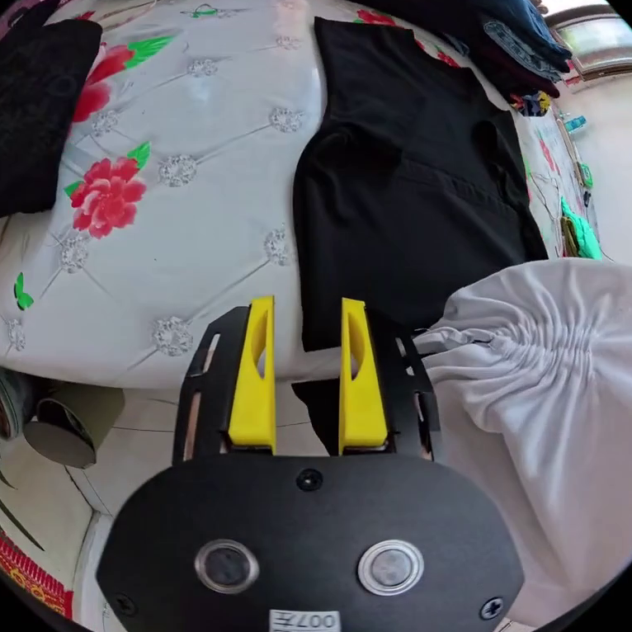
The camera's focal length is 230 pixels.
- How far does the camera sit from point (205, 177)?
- Roughly 0.187 meters.
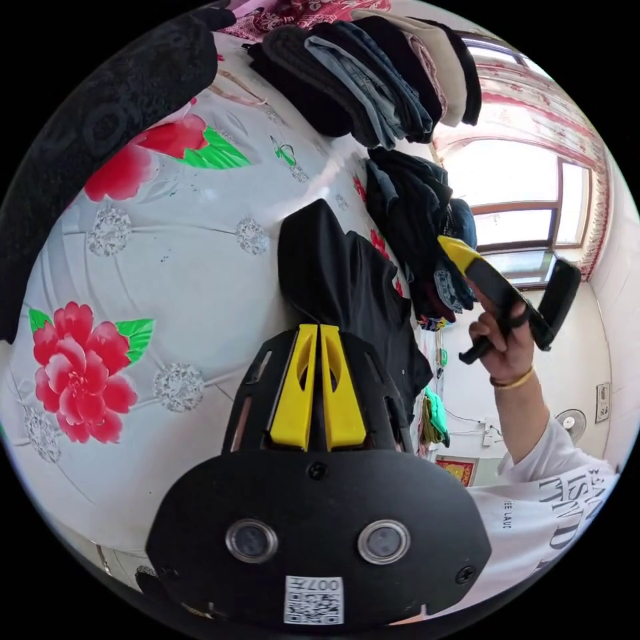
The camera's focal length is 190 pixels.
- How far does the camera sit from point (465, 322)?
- Roughly 2.241 meters.
